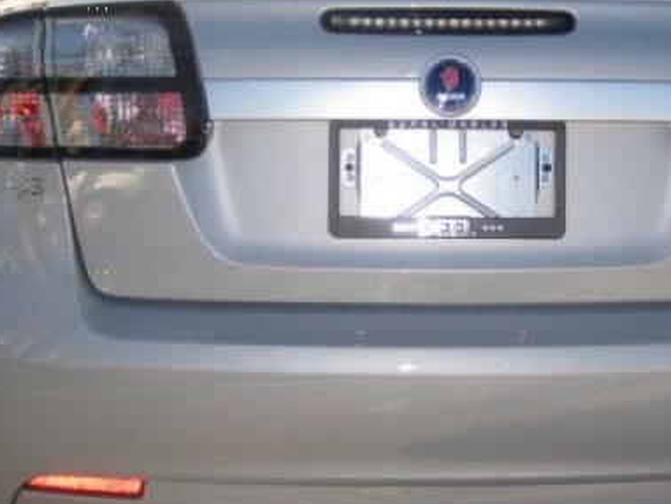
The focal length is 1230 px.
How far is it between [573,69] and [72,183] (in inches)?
34.0

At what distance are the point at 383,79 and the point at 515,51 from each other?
0.23 m

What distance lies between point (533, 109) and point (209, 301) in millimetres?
624

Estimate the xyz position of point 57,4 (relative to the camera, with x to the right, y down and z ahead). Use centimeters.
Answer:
(-49, -44, 221)

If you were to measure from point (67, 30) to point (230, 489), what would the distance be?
2.73 ft

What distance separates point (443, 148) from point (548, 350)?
374mm

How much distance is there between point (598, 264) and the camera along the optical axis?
203 cm

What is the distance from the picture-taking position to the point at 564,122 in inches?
79.2

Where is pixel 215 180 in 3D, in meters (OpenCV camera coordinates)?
(-0.20, -0.12, 2.07)

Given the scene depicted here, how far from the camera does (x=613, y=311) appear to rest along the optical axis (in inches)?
80.0

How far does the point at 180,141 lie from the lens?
207 centimetres

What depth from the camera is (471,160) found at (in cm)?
203

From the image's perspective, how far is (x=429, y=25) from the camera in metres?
2.04

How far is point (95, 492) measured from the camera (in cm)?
214

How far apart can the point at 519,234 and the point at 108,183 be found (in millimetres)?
695

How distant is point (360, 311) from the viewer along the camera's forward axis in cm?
204

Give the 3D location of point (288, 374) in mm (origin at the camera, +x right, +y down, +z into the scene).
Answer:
(-73, 196, 1993)

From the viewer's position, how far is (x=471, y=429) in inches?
78.7
